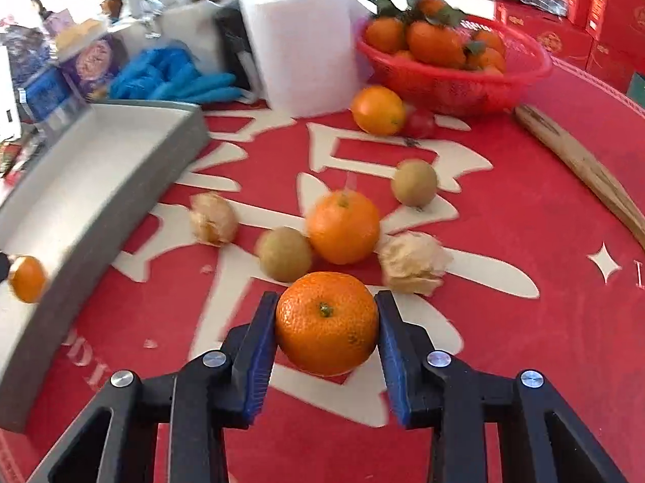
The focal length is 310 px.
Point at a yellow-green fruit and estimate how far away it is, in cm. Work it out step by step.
Pixel: (283, 251)
Edges: (260, 263), (309, 245)
Size in the image = √((309 - 260)² + (263 - 245)²) = 52 px
True size ≈ 2.5 cm
Depth = focal length × true size / size in the image = 310 × 2.5 / 52 = 14.9 cm
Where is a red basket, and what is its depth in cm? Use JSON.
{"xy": [452, 92], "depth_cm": 18.6}
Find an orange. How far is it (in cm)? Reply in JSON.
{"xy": [325, 312], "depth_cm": 9.6}
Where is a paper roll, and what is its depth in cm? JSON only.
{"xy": [299, 32], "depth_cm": 18.4}
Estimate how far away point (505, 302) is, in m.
0.129
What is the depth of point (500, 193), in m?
0.168
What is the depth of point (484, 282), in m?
0.137
